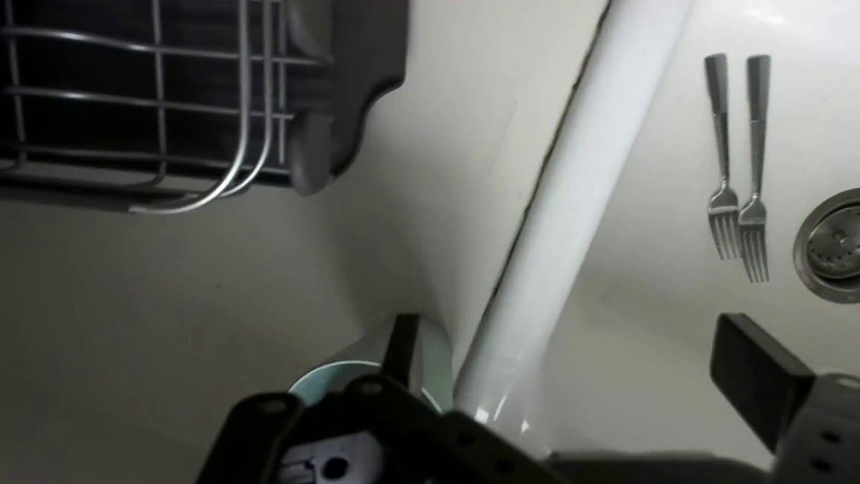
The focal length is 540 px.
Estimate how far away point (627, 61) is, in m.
0.325
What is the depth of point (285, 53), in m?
0.280
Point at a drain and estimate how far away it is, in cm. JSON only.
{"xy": [851, 241], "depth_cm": 53.2}
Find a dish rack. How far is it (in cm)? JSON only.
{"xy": [160, 95], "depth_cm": 31.3}
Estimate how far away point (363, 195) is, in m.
0.362
